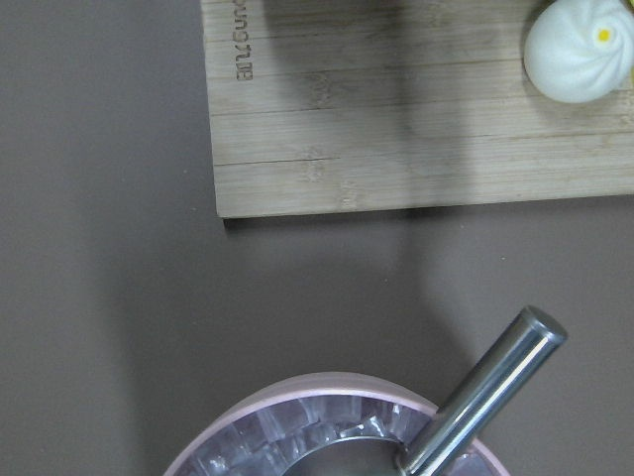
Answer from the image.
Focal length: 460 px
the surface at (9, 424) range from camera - 13 in
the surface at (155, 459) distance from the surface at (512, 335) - 10 in
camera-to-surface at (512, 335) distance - 7 in
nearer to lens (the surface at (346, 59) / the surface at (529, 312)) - The surface at (529, 312)
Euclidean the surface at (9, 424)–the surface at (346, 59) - 13 in
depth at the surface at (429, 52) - 11 in
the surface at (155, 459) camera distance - 13 in
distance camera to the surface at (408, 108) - 11 in
